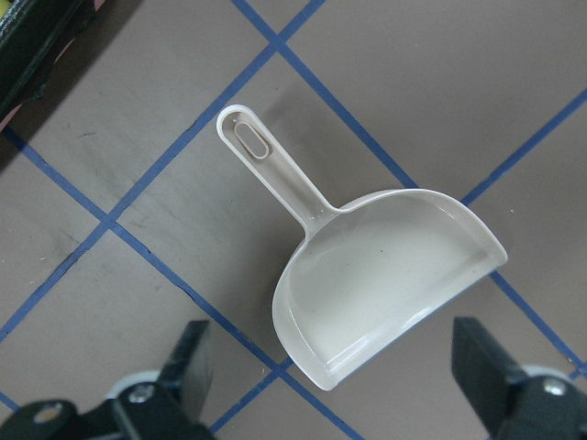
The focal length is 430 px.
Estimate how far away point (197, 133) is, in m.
0.411
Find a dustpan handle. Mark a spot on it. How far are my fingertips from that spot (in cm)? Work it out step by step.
Where the fingertips would meet: at (331, 322), depth: about 15.9 cm
Dustpan handle: at (243, 132), depth: about 40.7 cm
Ahead = object depth - fingertip depth = 40.7 - 15.9 = 24.8 cm
Right of the fingertips: about -6.6 cm
Down from the fingertips: about -12.1 cm
Total distance = sqrt(ahead^2 + right^2 + down^2) = sqrt(24.8^2 + (-6.6)^2 + (-12.1)^2) = 28.4 cm
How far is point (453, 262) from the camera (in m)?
0.440
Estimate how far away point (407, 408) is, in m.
0.481
